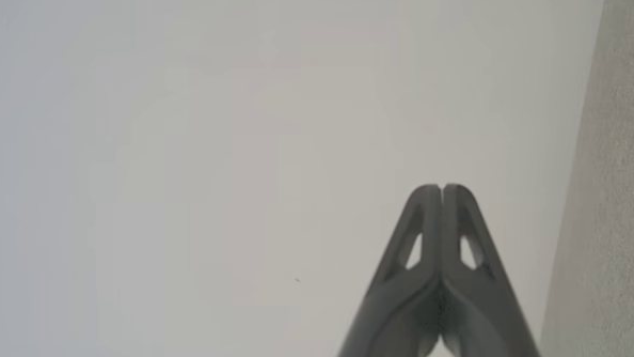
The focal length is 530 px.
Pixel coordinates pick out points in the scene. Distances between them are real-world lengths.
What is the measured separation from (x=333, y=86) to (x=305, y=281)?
27.3 centimetres

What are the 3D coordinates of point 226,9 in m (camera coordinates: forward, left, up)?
(0.551, 0.091, 0.173)

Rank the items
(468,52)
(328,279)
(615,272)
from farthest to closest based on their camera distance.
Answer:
(328,279) → (468,52) → (615,272)

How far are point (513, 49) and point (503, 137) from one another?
0.342 ft

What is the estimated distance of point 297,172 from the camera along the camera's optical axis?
63.9cm

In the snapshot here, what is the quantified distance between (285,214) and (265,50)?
0.676 ft

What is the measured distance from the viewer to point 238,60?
1.900ft

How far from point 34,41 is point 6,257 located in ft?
0.965

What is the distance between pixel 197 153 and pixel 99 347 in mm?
337

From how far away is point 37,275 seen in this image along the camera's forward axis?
2.484ft

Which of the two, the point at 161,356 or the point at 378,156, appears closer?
the point at 378,156

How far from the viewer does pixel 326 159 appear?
2.036 ft

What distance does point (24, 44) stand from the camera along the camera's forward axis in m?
0.591

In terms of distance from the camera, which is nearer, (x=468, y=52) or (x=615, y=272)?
(x=615, y=272)

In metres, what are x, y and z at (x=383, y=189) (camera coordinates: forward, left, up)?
(0.635, -0.079, -0.014)

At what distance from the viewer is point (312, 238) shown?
26.82 inches

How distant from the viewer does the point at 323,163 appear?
62.4cm

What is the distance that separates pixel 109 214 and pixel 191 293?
0.147 m

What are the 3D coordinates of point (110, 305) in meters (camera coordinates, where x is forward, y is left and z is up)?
(0.776, 0.259, -0.160)

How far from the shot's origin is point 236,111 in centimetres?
61.1

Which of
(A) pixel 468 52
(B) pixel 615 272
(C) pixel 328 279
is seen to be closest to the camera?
(B) pixel 615 272

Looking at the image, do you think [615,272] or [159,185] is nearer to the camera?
[615,272]

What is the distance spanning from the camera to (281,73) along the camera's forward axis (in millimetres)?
581
